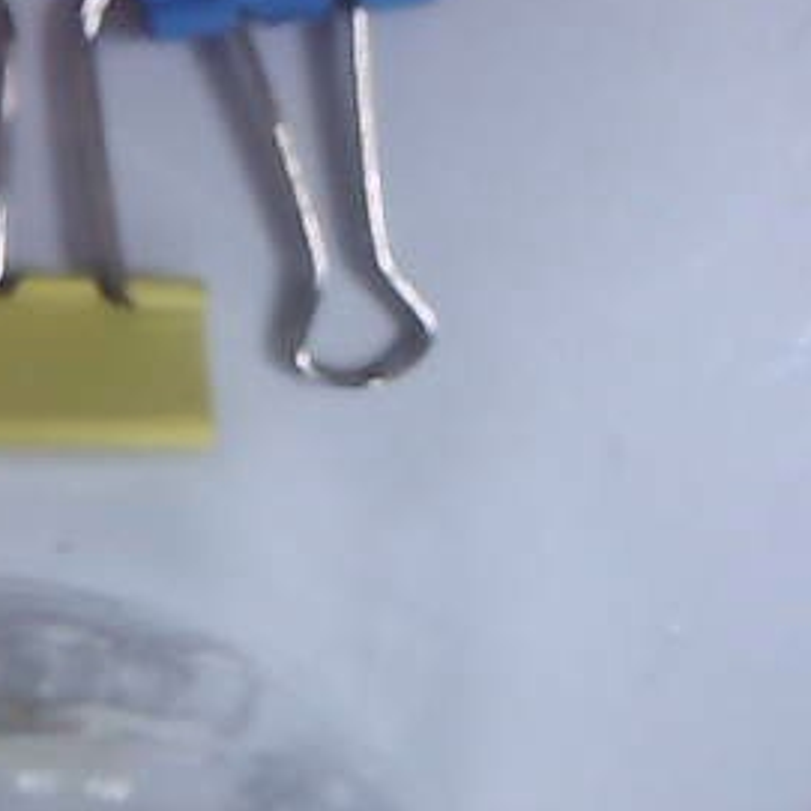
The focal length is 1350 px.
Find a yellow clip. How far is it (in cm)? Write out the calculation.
Pixel: (31, 366)
Edge pixels: (55, 276), (55, 447)
Size in pixels = 447 − 276 = 171 px
Real size ≈ 1.5 cm
Depth = focal length × real size ÷ size in pixels = 1350 × 1.5 ÷ 171 = 11.8 cm
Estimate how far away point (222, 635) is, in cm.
13.4
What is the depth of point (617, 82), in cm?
13.5
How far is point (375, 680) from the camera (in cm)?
14.1
